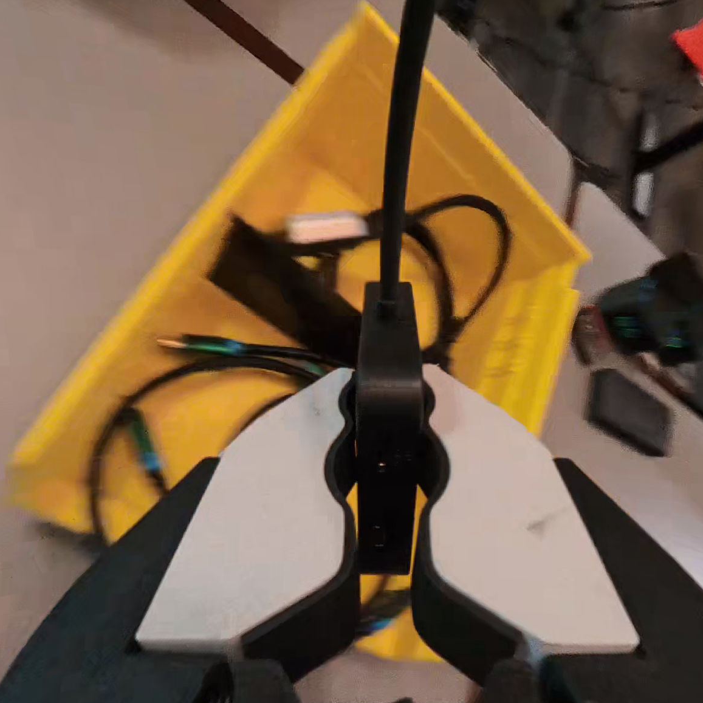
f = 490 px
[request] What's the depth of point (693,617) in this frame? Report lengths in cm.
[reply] Its depth is about 5.9 centimetres.
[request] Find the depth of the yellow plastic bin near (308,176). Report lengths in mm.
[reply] Around 367 millimetres.
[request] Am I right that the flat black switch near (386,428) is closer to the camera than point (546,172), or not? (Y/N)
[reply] Y
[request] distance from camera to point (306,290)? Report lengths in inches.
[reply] Its depth is about 10.6 inches.
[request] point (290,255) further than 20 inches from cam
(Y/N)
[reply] N
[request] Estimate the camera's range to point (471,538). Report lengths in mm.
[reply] Looks like 74 millimetres.
